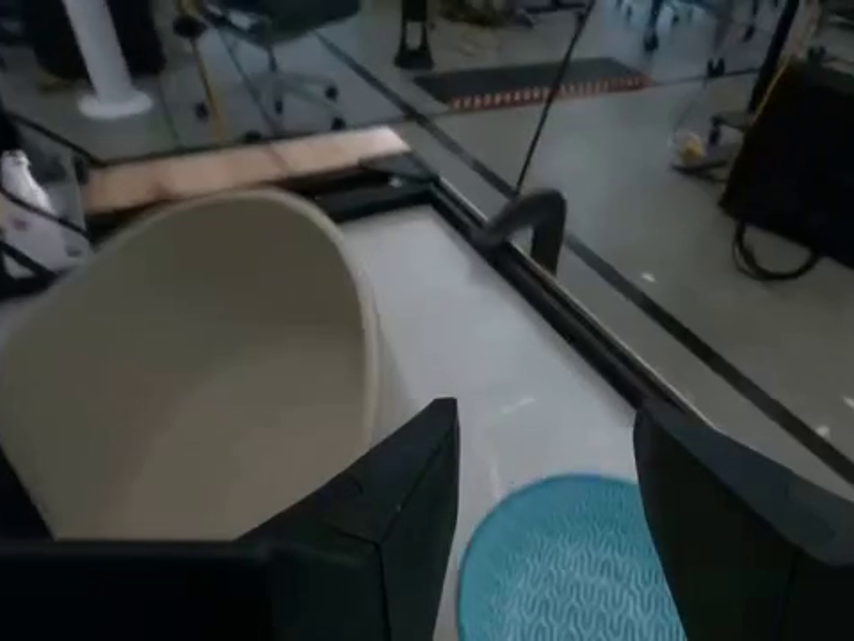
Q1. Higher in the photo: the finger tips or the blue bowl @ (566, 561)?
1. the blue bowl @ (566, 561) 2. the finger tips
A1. 2.

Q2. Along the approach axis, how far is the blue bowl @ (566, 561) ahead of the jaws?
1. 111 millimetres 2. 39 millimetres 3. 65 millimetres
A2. 1.

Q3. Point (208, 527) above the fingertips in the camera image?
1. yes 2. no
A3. 2.

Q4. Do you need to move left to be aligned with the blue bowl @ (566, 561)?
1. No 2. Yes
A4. 1.

